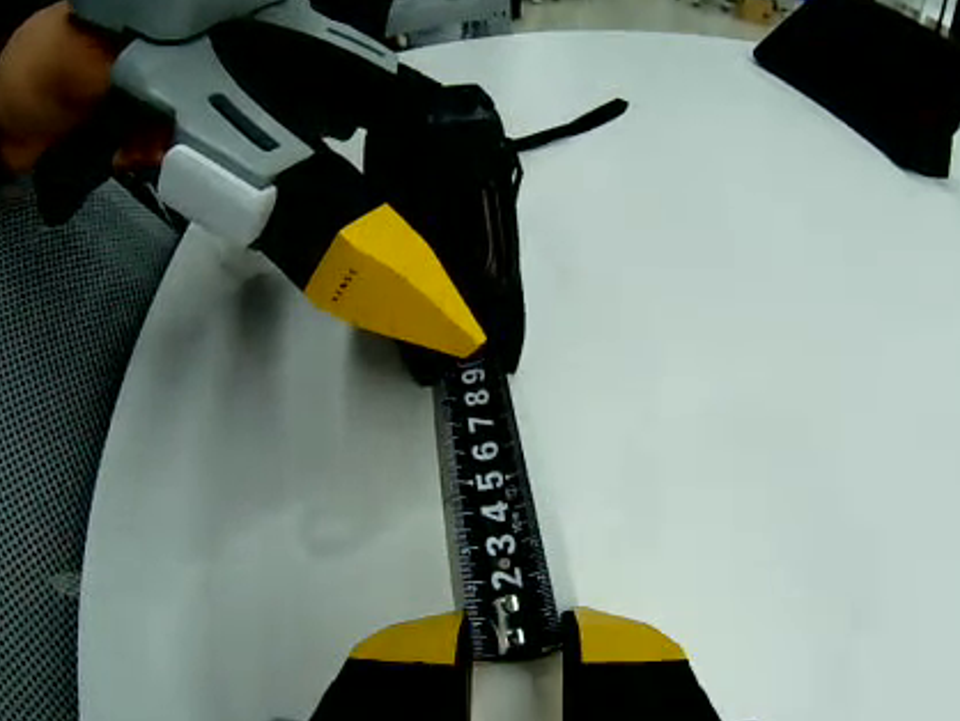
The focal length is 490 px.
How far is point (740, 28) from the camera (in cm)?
256.4
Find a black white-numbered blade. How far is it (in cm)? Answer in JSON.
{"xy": [497, 545], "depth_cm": 11.5}
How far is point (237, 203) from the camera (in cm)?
10.1
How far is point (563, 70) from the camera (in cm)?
34.9
